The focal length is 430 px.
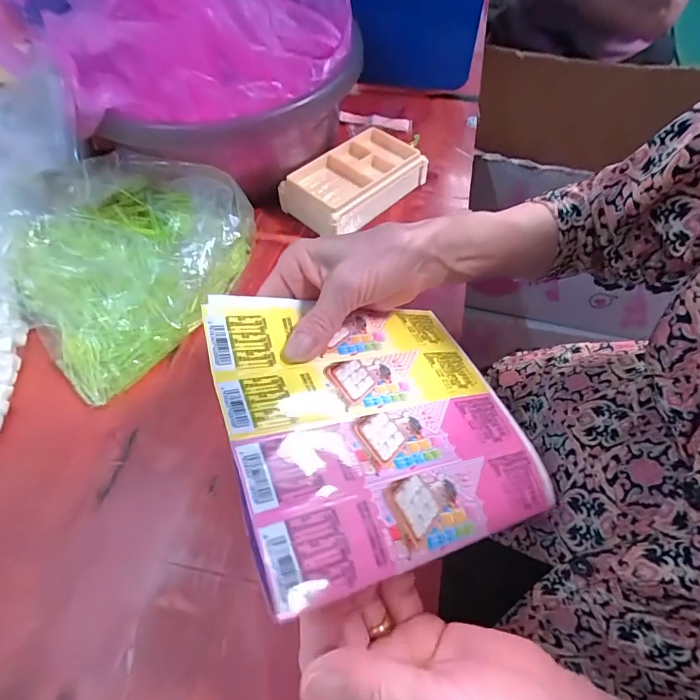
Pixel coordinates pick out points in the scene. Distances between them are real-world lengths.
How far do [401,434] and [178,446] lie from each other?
177mm

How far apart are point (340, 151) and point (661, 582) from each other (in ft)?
1.47

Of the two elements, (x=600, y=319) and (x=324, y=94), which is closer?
(x=324, y=94)

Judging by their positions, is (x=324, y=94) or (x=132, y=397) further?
(x=324, y=94)

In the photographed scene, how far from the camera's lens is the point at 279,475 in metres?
0.20

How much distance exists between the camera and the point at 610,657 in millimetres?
304

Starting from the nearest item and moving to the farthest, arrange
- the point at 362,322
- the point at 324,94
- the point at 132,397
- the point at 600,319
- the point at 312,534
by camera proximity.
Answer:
1. the point at 312,534
2. the point at 362,322
3. the point at 132,397
4. the point at 324,94
5. the point at 600,319

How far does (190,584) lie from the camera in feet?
0.90

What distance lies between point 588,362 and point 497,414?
18.3cm

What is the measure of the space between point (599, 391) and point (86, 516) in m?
0.40

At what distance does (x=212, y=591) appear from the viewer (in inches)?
10.69

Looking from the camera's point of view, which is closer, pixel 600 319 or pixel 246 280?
pixel 246 280

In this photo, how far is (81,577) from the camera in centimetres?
27.7

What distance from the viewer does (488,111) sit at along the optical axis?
1.00m

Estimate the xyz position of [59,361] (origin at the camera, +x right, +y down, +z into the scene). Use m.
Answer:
(-0.228, 0.009, 0.347)

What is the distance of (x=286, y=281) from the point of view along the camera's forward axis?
26.4cm

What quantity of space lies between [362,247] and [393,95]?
41.1 cm

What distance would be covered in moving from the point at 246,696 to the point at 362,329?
0.22 metres

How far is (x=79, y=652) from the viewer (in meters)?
0.26

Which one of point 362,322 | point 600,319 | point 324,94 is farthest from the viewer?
point 600,319

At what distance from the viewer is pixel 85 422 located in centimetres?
32.9

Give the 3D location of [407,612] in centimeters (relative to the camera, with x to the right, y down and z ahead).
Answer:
(2.9, 13.2, 21.9)

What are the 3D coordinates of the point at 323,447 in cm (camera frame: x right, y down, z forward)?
(-1.3, 4.8, 21.7)
